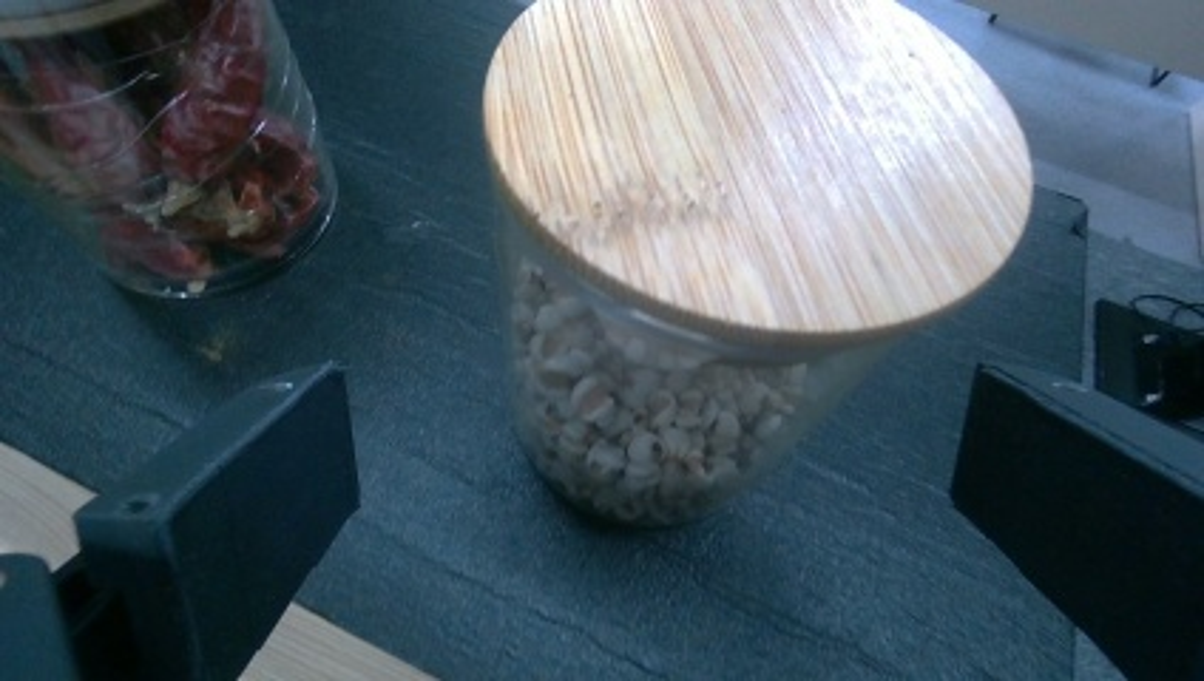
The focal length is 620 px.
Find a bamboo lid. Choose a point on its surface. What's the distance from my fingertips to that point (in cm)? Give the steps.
Where the fingertips would meet: at (649, 376), depth ≈ 11.2 cm
Bamboo lid: at (759, 154), depth ≈ 7.1 cm
Forward = object depth - fingertip depth = 7.1 - 11.2 = -4.1 cm
Right of the fingertips ≈ 1.0 cm
Down from the fingertips ≈ -2.8 cm
Distance = √(forward² + right² + down²) = √((-4.1)² + 1.0² + (-2.8)²) = 5.1 cm
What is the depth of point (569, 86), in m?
0.07
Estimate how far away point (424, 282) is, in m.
0.15
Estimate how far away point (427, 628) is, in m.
0.11
